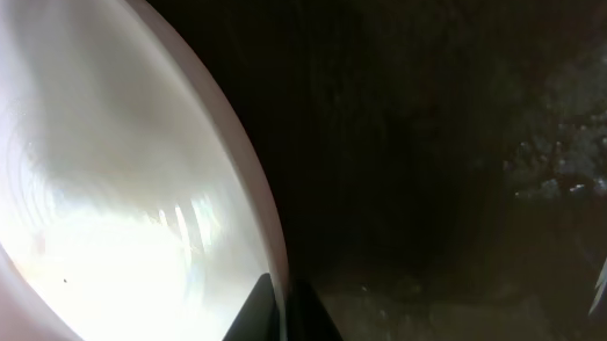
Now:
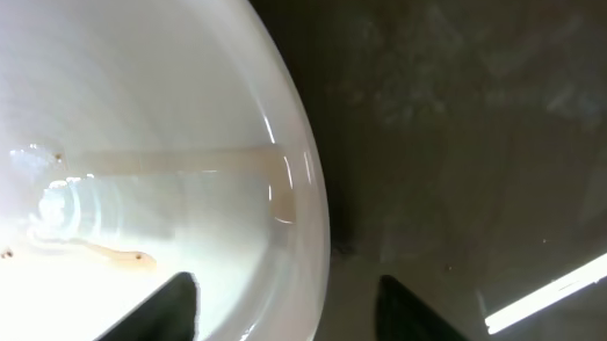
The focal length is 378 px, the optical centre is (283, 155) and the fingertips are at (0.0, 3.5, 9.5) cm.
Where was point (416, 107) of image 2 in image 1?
[562, 182]
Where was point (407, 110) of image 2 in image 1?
[551, 184]
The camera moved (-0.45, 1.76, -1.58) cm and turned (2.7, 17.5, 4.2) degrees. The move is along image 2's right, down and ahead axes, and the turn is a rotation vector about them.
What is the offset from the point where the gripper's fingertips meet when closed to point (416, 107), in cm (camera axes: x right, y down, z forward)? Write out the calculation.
Same point in image 1: (562, 182)
Lens distortion: small
Without the rotation = (562, 182) rotated by (-2.7, -17.5, -4.2) degrees = (415, 181)
Disparity in y = 181 − 107 = 74 px
Pixels from centre = 181 − 155 = 26 px
Depth = (focal length × move down − pixels from centre × move ahead) / disparity = (378 × 1.76 − 26 × (-1.58)) / 74 = (665.28 − (-41.08)) / 74 = 706.36 / 74 = 9.5 cm
Right of the camera = (x − centre x) × depth / focal length = (416 − 283) × 9.5 / 378 = 3.3 cm
Down from the camera = (y − centre y) × depth / focal length = (107 − 155) × 9.5 / 378 = -1.2 cm
Offset = (right, down, depth) − fingertips = (3.3, -1.2, 9.5) − (0.0, 3.5, 9.5) = (3.3, -4.7, 0.0) cm
Would the fingertips close on that exact spot? no
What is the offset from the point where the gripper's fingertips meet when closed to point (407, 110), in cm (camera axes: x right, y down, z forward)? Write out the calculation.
Same point in image 1: (551, 184)
Lens distortion: small
Without the rotation = (551, 184) rotated by (-2.7, -17.5, -4.2) degrees = (407, 184)
Disparity in y = 184 − 110 = 74 px
Pixels from centre = 184 − 155 = 29 px
Depth = (focal length × move down − pixels from centre × move ahead) / disparity = (378 × 1.76 − 29 × (-1.58)) / 74 = (665.28 − (-45.82)) / 74 = 711.1 / 74 = 9.6 cm
Right of the camera = (x − centre x) × depth / focal length = (407 − 283) × 9.6 / 378 = 3.1 cm
Down from the camera = (y − centre y) × depth / focal length = (110 − 155) × 9.6 / 378 = -1.1 cm
Offset = (right, down, depth) − fingertips = (3.1, -1.1, 9.6) − (0.0, 3.5, 9.5) = (3.1, -4.6, 0.1) cm
Would the fingertips close on that exact spot? no
